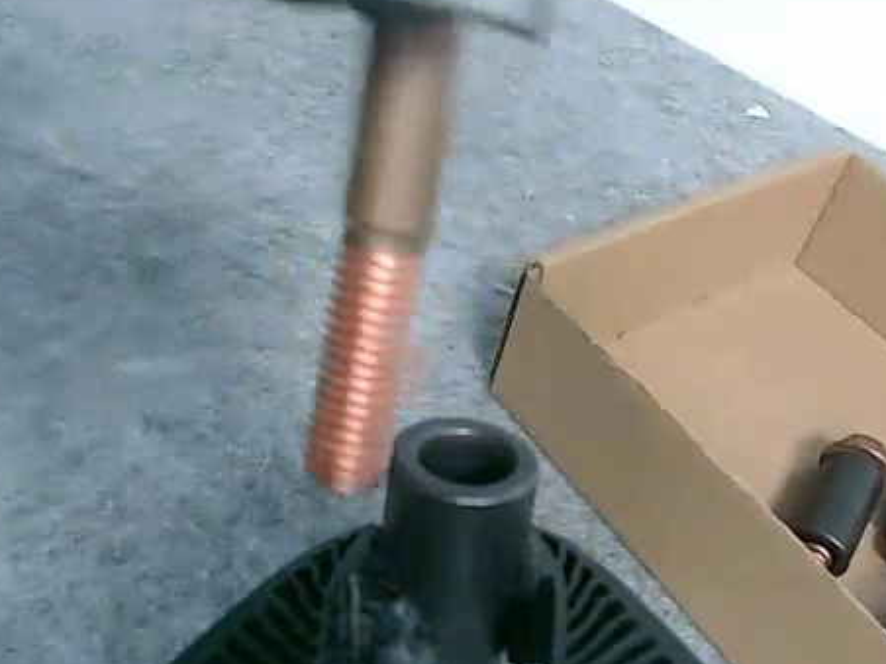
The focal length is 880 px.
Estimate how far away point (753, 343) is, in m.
0.304
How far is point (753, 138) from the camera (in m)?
0.412
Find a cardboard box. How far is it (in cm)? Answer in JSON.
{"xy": [692, 347], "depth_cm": 29.5}
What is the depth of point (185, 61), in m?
0.343
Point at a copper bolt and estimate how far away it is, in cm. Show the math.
Pixel: (400, 143)
Opposite edges: (344, 491), (421, 14)
Size in pixels = √((421 − 344)² + (491 − 14)²) = 483 px
Real size ≈ 6.0 cm
Depth = focal length × real size / size in pixels = 880 × 6.0 / 483 = 10.9 cm
